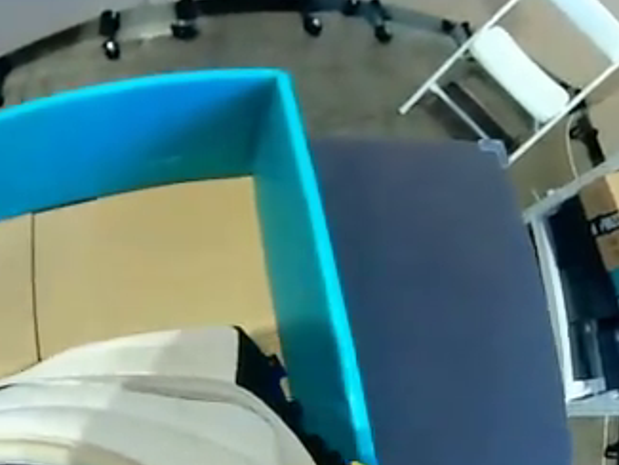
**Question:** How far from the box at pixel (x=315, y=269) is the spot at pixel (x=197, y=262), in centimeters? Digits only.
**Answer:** 14.8

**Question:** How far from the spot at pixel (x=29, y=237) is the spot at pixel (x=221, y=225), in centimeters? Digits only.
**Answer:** 18.1

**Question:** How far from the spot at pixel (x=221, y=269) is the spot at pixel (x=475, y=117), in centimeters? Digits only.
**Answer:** 164.9

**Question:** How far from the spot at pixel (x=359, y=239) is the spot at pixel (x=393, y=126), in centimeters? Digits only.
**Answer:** 122.2

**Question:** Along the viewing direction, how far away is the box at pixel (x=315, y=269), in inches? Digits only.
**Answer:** 8.6

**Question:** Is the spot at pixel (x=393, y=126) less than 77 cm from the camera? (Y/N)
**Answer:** N.

